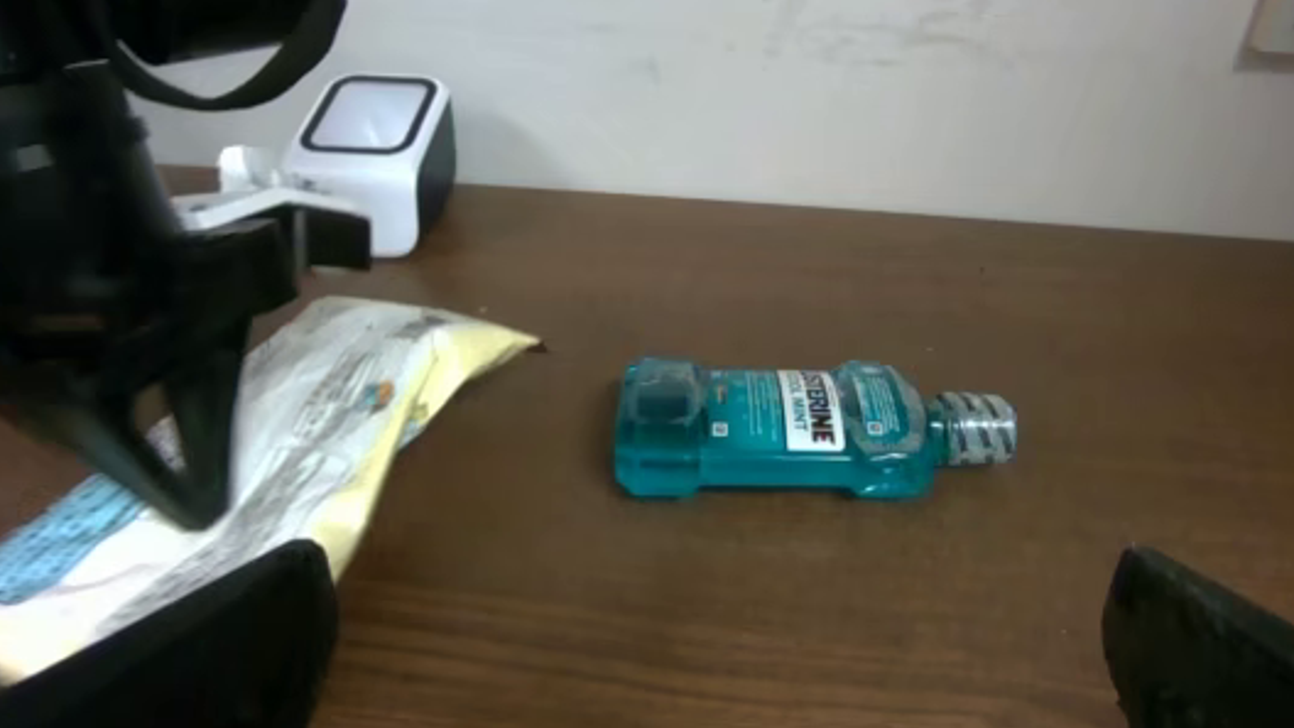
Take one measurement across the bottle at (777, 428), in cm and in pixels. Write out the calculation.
Actual size ≈ 17.4 cm
Edge pixels: (618, 427), (1015, 431)
Apparent size = √((1015 - 618)² + (431 - 427)²) = 397 px
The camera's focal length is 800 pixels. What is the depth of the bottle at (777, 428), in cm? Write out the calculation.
Distance = focal length × actual size / apparent size = 800 × 17.4 / 397 = 35.1 cm
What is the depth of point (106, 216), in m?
0.230
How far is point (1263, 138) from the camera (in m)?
0.580
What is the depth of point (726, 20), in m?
0.566
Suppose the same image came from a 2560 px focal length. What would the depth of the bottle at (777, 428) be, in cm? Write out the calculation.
Distance = focal length × actual size / apparent size = 2560 × 17.4 / 397 = 112.2 cm
